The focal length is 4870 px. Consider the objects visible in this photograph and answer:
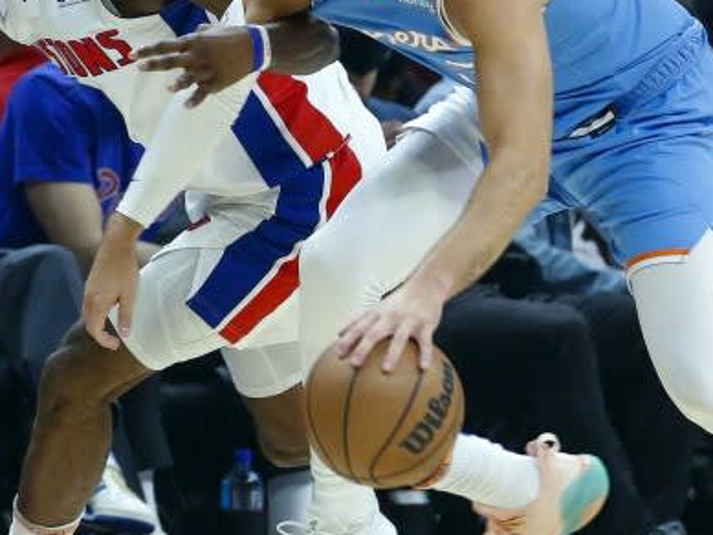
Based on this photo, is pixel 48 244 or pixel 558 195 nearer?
pixel 558 195

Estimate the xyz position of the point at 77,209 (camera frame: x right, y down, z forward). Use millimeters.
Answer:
(-737, -153, 12876)

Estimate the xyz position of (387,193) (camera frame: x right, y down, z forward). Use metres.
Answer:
(0.06, -0.13, 8.64)

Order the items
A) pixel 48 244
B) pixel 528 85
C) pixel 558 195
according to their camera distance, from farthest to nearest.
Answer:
pixel 48 244, pixel 558 195, pixel 528 85

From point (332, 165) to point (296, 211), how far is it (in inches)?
6.8

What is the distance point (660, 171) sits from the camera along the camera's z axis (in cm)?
878

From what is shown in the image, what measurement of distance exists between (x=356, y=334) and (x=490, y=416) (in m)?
6.22

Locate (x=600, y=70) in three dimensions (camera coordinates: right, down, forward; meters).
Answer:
(0.44, -0.36, 8.81)

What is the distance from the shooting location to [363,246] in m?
8.49

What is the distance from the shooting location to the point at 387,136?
44.6 ft

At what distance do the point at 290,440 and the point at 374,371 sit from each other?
132 inches

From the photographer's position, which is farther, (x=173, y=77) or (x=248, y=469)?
(x=248, y=469)

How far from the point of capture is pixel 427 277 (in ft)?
24.8

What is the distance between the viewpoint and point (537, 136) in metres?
7.86

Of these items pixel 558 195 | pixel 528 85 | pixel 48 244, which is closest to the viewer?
pixel 528 85

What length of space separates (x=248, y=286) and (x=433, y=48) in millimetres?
1066

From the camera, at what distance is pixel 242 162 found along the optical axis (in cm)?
997

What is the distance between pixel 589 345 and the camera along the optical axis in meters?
13.2

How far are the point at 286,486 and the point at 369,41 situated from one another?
1.65m

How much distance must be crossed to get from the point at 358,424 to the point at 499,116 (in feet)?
1.89

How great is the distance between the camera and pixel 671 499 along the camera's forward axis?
1367 centimetres

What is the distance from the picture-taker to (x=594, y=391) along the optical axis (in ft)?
43.4

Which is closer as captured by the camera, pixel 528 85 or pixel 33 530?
pixel 528 85
